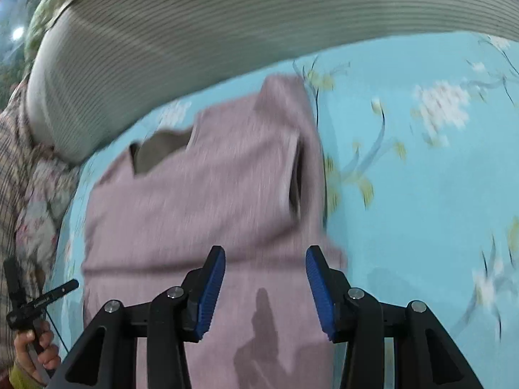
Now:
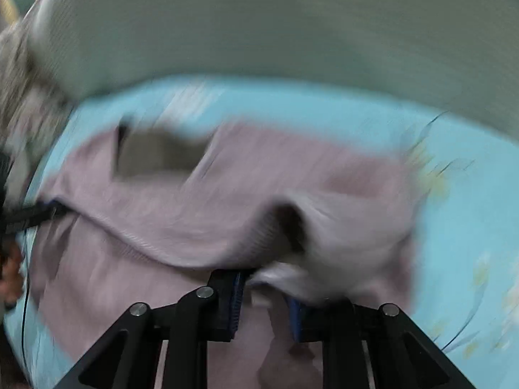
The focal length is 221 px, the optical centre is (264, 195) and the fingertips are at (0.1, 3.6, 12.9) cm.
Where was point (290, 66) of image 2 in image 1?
[222, 71]
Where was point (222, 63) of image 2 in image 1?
[184, 86]
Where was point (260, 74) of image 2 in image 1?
[209, 83]
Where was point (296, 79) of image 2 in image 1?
[230, 77]
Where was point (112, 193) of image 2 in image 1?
[137, 188]
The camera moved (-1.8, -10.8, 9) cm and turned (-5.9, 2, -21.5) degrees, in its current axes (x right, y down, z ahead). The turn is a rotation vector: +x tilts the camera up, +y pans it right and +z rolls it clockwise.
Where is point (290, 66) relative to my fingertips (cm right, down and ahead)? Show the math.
Match in image 1: (222, 71)
Lens distortion: too large to triangulate
Depth by eye ≈ 17.2 cm
Right of the camera ≈ 2.3 cm
Down from the camera ≈ -11.5 cm
Offset = (right, down, depth) − fingertips = (2.3, -11.5, 17.2) − (0.1, 3.6, 12.9) = (2.2, -15.1, 4.3) cm
If I closed now, would that point be between the fingertips? no
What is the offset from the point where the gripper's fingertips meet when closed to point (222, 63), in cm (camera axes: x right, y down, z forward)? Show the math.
Match in image 1: (184, 86)
Lens distortion: too large to triangulate
Depth by eye ≈ 19.2 cm
Right of the camera ≈ -4.3 cm
Down from the camera ≈ -13.4 cm
Offset = (right, down, depth) − fingertips = (-4.3, -13.4, 19.2) − (0.1, 3.6, 12.9) = (-4.4, -17.0, 6.3) cm
If I closed now, would that point be between the fingertips? no
